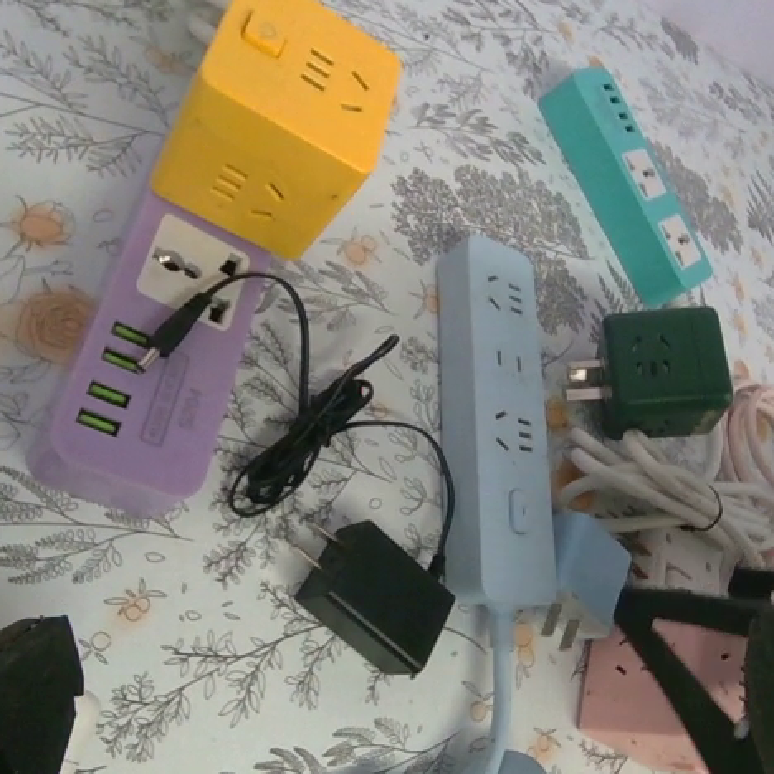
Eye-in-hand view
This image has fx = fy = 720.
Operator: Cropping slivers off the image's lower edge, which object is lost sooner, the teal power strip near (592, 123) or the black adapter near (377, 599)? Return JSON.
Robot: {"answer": "the black adapter"}
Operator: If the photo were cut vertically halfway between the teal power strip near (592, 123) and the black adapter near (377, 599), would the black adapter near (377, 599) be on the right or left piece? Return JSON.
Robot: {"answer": "left"}
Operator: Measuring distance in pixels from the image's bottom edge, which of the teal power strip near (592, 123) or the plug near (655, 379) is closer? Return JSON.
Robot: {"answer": "the plug"}
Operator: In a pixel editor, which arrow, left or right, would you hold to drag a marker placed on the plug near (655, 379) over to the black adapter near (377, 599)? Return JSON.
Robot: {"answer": "left"}
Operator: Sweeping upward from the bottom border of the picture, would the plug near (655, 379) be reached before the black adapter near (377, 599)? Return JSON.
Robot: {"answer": "no"}
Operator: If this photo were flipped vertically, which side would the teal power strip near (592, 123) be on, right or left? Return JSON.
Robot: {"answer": "right"}
